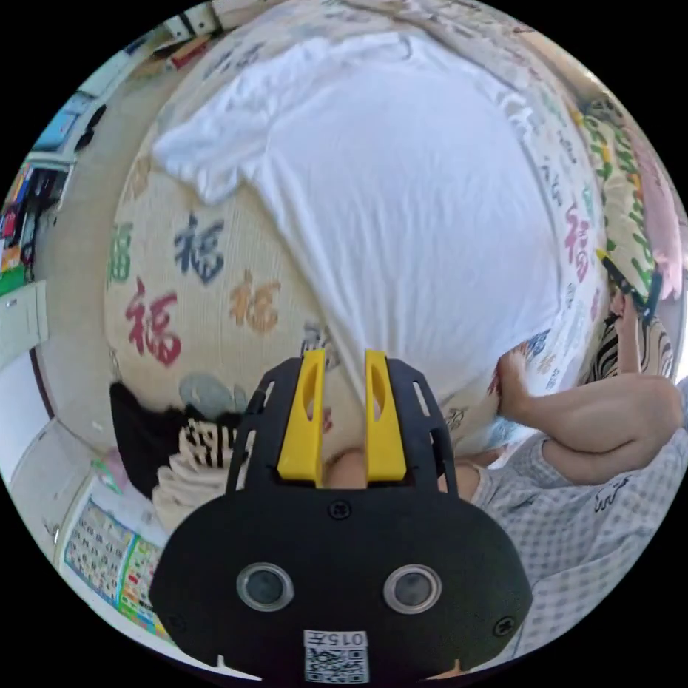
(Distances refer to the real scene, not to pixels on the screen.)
Q: distance between point (201,297) and point (516,312)? Answer in a sentence.
A: Measured point to point, point (201,297) and point (516,312) are 56 centimetres apart.
Q: Depth reading at point (201,297)? Answer in a sentence.
A: The estimated depth of point (201,297) from the camera is 24 centimetres.
Q: What's the distance to point (196,353) from the camera position? Answer in a sentence.
A: The depth of point (196,353) is 26 centimetres.
Q: depth of point (249,303) relative to point (377,443), how much more
Answer in a sentence.
A: The depth of point (249,303) minus the depth of point (377,443) comes out to 18 centimetres.
